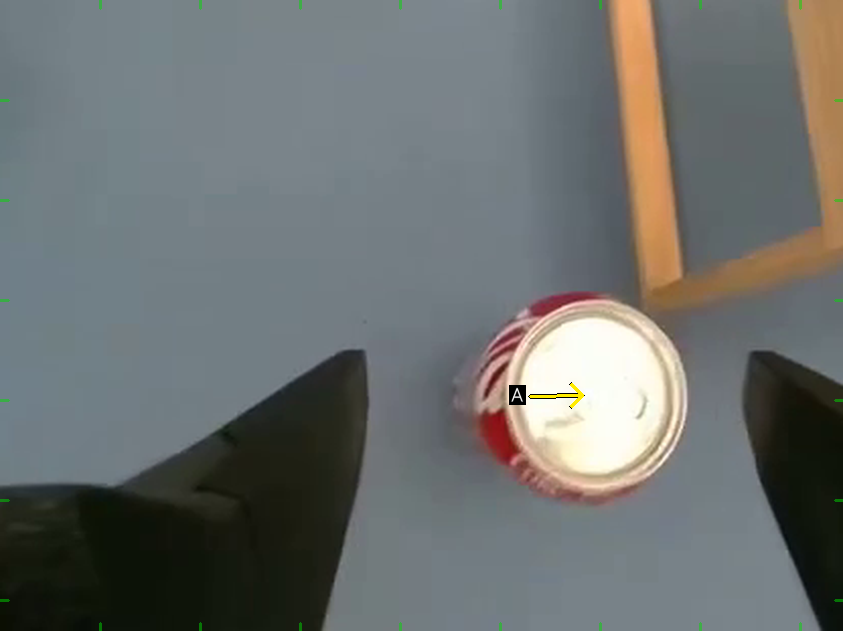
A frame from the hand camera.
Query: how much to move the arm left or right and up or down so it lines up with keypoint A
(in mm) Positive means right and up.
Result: (8, -28)
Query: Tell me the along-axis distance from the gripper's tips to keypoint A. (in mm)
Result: 42
